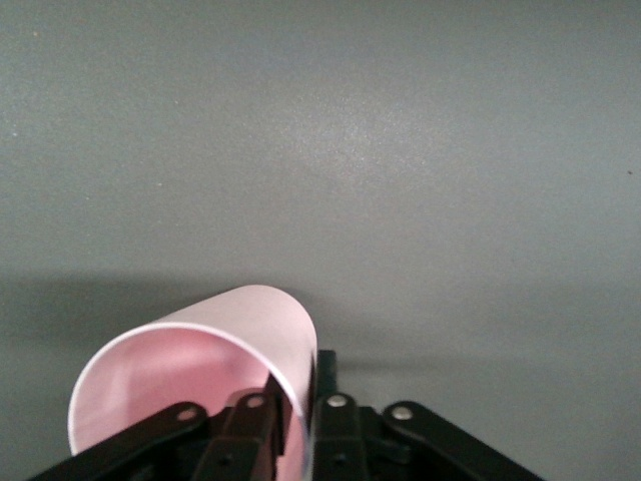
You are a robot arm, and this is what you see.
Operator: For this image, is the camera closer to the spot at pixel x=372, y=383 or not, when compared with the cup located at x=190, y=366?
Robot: no
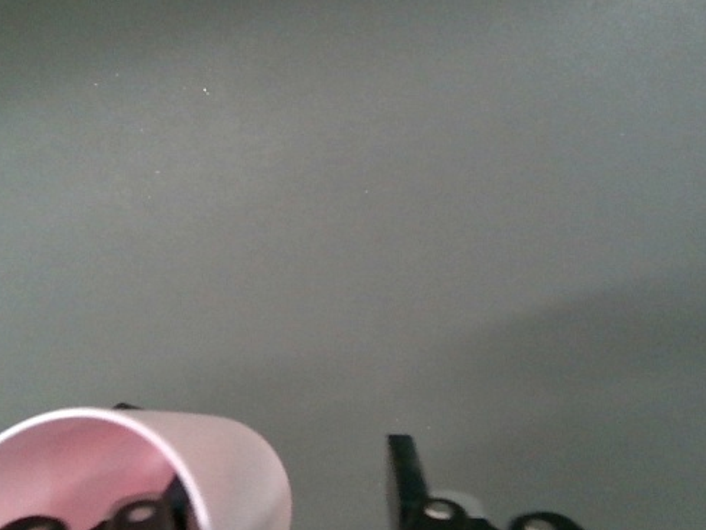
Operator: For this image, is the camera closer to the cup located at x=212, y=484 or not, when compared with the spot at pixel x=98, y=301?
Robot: yes
